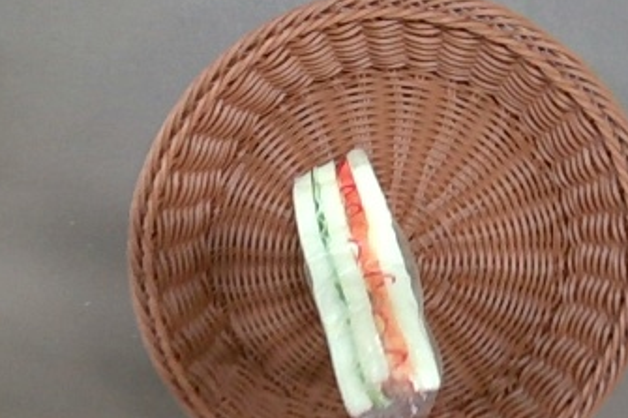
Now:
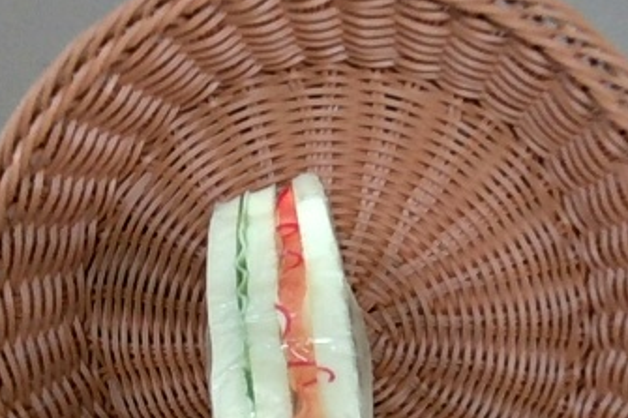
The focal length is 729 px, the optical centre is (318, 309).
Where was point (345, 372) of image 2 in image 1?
[402, 275]
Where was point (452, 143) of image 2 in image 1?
[452, 113]
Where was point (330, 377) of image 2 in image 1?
[393, 280]
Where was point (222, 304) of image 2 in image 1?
[312, 244]
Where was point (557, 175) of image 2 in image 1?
[529, 126]
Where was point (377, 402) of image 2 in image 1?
[422, 304]
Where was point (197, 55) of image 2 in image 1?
[271, 78]
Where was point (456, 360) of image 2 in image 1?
[474, 266]
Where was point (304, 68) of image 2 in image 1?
[343, 75]
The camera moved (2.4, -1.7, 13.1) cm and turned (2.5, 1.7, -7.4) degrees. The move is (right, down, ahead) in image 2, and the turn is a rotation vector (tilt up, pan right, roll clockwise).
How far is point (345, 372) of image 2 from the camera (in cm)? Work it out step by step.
In image 1: (402, 275)
Lens distortion: small
With the camera's turn undone = (402, 275) rotated by (-2.5, -1.7, 7.4) degrees = (382, 316)
Shift in y = 316 - 372 = -56 px
Pixels from centre = 316 - 309 = 7 px
Depth = (focal length · move down - pixels from centre · move ahead) / shift = (729 · (-1.7) - 7 · 13.1) / (-56) = (-1239.3 - 91.7) / (-56) = -1331 / (-56) = 23.8 cm
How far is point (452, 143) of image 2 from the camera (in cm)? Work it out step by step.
In image 1: (452, 113)
Lens distortion: small
With the camera's turn undone = (452, 113) rotated by (-2.5, -1.7, 7.4) degrees = (450, 165)
Shift in y = 165 - 143 = 22 px
Pixels from centre = 165 - 309 = -144 px
Depth = (focal length · move down - pixels from centre · move ahead) / shift = (729 · (-1.7) - (-144) · 13.1) / 22 = (-1239.3 - (-1886.4)) / 22 = 647.1 / 22 = 29.4 cm
